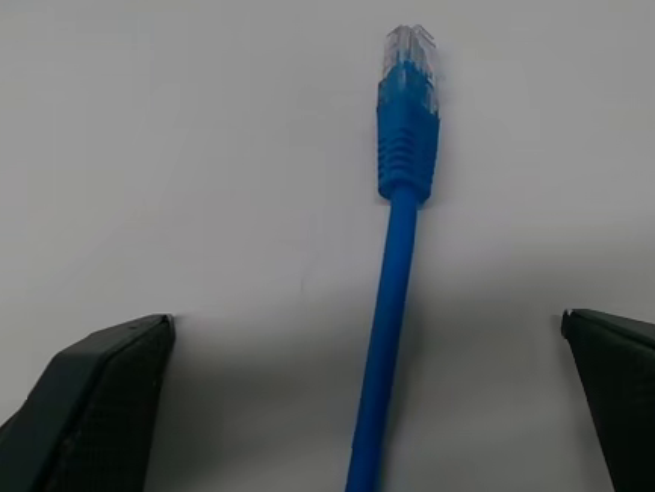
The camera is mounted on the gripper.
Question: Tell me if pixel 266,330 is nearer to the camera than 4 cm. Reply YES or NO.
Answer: NO

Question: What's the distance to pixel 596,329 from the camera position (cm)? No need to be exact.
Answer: 9

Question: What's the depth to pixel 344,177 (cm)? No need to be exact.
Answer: 11

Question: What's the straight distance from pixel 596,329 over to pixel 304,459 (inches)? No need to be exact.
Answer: 2

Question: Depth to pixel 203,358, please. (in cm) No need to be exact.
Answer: 10

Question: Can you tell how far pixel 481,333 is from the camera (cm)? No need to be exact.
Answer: 10

